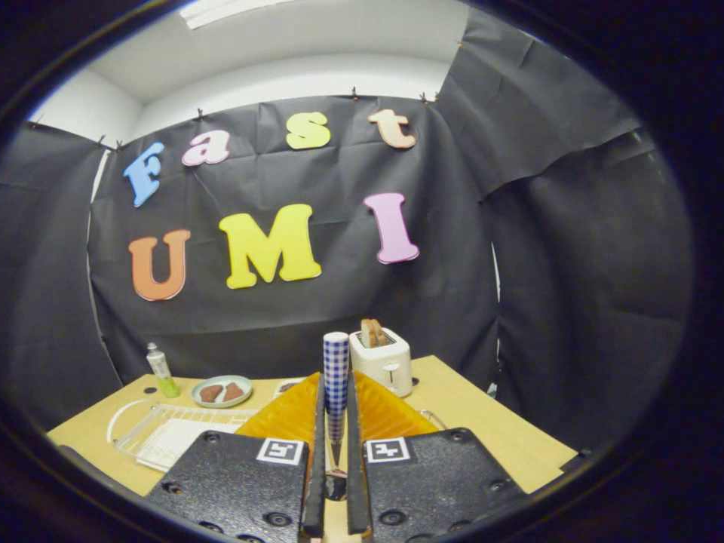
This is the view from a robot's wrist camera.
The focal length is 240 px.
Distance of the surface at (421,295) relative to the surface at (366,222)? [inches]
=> 14.6 in
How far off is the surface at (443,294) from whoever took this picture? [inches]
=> 36.0 in
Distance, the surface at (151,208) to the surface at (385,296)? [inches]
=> 41.3 in
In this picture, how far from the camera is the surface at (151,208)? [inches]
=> 27.1 in
